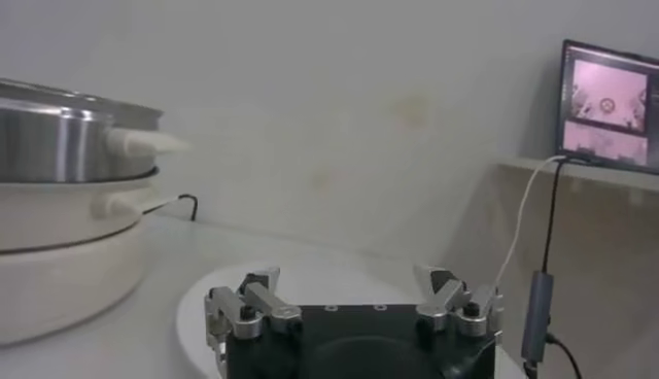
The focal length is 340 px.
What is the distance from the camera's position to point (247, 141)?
683 millimetres

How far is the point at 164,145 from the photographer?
343 mm

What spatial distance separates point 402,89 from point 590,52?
1.277 feet

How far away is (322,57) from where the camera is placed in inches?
26.07

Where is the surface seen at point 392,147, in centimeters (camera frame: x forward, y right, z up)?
(70.4, 12.3, 9.4)

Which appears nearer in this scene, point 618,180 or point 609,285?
point 618,180

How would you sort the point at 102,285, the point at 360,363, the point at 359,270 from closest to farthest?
the point at 360,363
the point at 102,285
the point at 359,270

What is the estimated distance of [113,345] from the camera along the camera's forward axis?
0.323 m

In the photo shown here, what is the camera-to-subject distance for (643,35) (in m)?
0.710

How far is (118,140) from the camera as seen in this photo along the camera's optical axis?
31.3cm

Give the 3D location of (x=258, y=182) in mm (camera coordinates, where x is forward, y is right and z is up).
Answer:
(698, -152, 22)

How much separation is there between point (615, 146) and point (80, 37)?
3.496ft

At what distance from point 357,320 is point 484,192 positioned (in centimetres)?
66.4

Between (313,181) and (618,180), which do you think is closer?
(618,180)

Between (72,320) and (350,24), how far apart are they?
0.625 meters

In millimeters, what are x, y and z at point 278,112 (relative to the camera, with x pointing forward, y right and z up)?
(677, -109, 160)

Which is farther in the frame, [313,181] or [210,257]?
[313,181]

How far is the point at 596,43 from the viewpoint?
27.76 inches

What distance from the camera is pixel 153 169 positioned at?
40.1cm

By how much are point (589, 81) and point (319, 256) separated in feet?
2.108

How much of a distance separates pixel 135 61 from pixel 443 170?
2.138 ft

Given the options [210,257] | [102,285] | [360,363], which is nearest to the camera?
[360,363]

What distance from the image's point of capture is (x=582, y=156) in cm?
66.4
